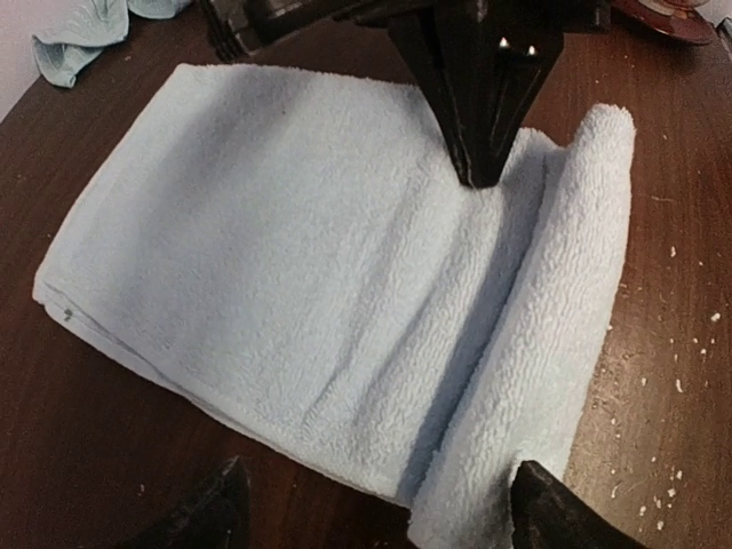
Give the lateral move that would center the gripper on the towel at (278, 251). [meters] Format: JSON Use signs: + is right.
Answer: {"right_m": -0.04}
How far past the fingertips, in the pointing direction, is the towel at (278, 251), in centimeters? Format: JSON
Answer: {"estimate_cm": 8}
